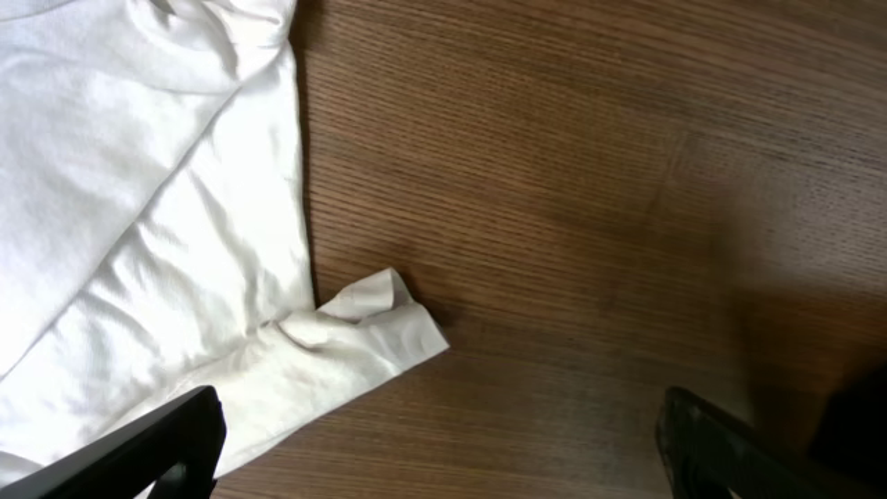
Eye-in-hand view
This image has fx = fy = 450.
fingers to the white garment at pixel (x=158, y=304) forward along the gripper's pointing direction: 0.08m.
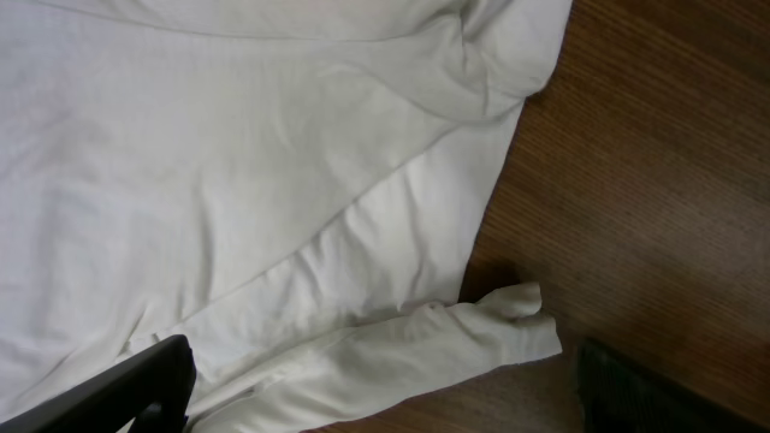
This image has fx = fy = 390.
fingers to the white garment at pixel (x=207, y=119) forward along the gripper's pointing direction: 0.08m.
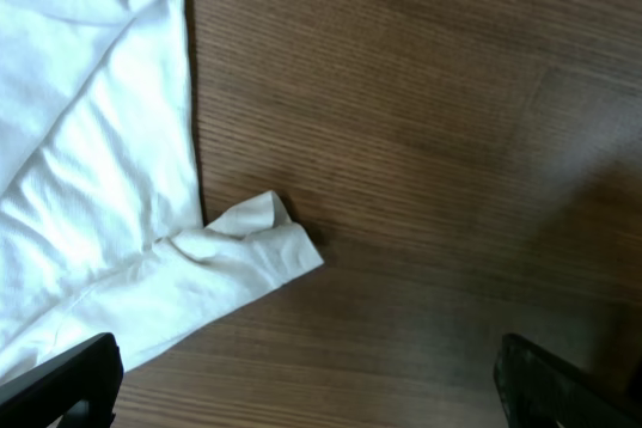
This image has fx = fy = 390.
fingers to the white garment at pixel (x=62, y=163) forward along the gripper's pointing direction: 0.09m.
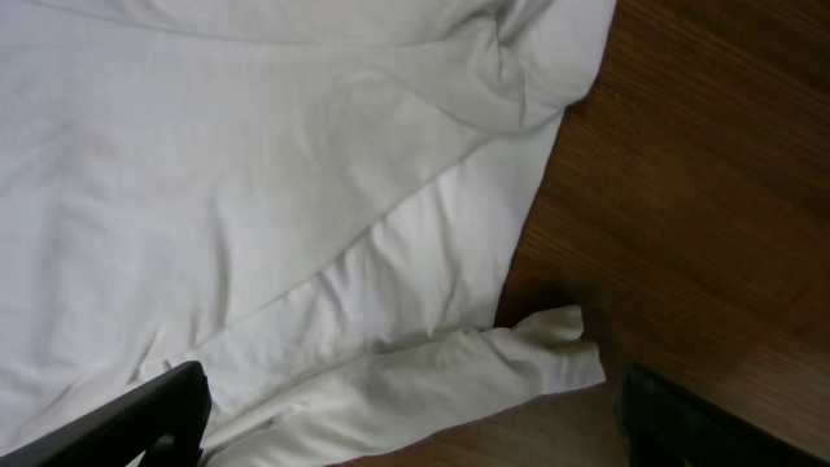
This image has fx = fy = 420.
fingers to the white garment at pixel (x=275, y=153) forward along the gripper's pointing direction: 0.08m.
